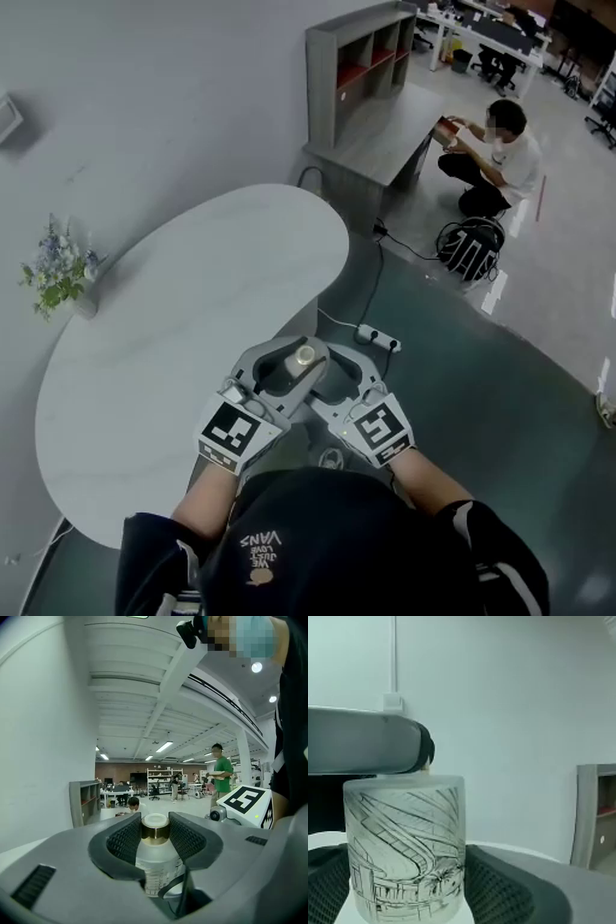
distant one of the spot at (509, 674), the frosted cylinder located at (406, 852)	the spot at (509, 674)
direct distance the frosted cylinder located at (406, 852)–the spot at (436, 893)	34mm
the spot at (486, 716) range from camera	900mm
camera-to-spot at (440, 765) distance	821mm
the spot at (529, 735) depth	982mm
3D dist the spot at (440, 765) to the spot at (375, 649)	692mm
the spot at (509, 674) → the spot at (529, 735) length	353mm
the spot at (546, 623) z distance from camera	1107mm
